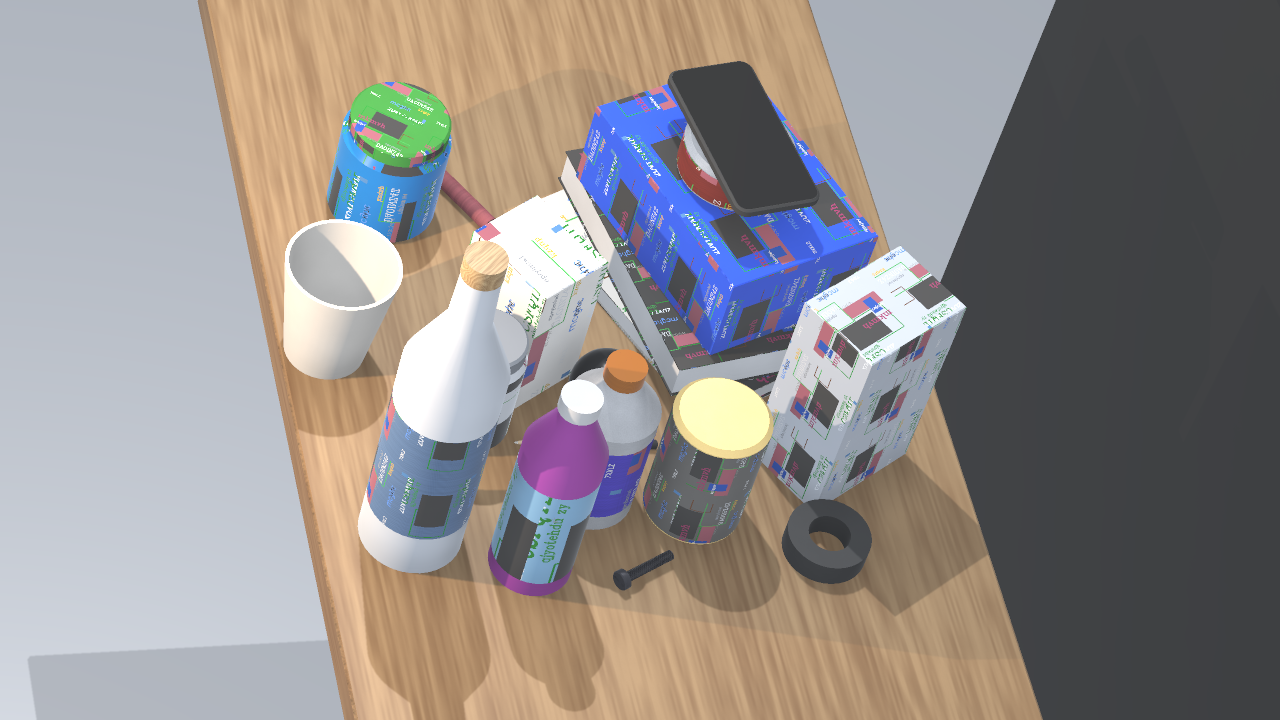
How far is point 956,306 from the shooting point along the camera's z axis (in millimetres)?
2986

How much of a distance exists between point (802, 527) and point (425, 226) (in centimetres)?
38.0

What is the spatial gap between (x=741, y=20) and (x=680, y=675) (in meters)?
0.668

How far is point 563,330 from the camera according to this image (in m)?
3.029

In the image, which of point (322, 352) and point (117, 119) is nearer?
point (322, 352)

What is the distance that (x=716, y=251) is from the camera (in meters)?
3.034

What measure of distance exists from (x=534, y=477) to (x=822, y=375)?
24.4 centimetres

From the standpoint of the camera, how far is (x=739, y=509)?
3003 millimetres

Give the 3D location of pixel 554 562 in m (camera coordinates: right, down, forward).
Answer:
(-0.060, 0.143, 2.929)

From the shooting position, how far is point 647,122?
3.103 metres

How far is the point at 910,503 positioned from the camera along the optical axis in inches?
121.54

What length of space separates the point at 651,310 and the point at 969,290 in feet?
2.364

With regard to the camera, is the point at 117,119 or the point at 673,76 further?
the point at 117,119

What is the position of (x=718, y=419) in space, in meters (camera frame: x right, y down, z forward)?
(0.056, 0.042, 2.953)

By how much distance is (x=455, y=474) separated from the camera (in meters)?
2.865

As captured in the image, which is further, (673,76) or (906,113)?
(906,113)

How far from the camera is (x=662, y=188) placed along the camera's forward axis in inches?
120.57
